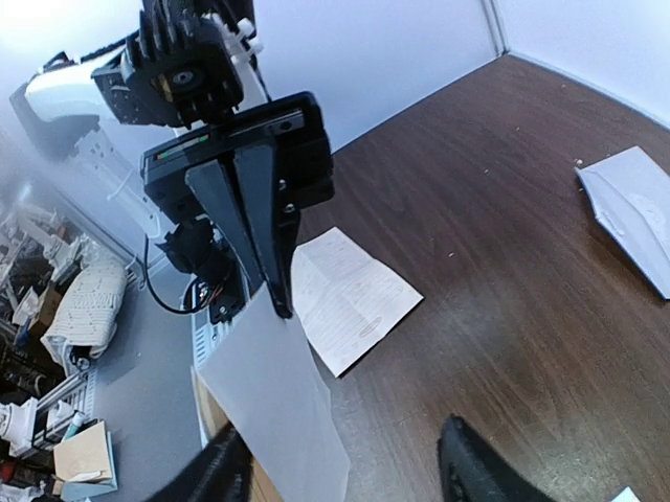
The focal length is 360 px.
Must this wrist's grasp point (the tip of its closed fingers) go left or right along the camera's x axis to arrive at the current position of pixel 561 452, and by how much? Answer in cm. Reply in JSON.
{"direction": "right", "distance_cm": 19.9}

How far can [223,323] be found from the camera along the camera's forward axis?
54.1 cm

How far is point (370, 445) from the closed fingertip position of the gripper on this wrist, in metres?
0.28

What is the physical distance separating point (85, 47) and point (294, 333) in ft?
2.15

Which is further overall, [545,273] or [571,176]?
[571,176]

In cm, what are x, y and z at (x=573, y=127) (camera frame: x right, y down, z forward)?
(36.6, -19.1, 45.4)

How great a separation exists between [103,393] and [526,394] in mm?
753

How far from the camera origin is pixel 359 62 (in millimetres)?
651

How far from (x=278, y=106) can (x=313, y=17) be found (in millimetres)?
535

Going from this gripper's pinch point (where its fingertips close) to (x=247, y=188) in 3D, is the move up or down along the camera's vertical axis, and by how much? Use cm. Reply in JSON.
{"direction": "up", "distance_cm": 8.1}

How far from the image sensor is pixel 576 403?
0.26 meters

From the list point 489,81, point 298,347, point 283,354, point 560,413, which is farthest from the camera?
point 489,81

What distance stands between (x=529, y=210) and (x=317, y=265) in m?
0.30

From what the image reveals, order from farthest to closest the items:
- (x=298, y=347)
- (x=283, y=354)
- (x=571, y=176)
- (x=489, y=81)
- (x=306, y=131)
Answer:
(x=489, y=81) > (x=571, y=176) > (x=306, y=131) > (x=298, y=347) > (x=283, y=354)

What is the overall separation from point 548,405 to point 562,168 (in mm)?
319

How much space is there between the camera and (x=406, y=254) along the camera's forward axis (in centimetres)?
46.4

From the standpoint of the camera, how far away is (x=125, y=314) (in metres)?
0.71

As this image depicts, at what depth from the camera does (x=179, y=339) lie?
1.872ft

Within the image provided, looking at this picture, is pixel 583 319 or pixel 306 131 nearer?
pixel 306 131

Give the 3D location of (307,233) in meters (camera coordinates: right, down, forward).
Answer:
(-0.054, -0.025, 0.582)

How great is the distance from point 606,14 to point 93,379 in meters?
1.22

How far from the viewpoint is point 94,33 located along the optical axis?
44.1 cm

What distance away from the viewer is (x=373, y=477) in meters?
0.31

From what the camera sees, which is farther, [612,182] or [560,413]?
[612,182]

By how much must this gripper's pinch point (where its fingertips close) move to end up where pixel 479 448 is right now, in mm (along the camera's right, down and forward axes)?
(32, -7, -21)

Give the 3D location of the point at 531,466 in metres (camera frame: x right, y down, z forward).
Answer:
(0.173, 0.198, 0.248)

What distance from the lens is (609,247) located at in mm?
328
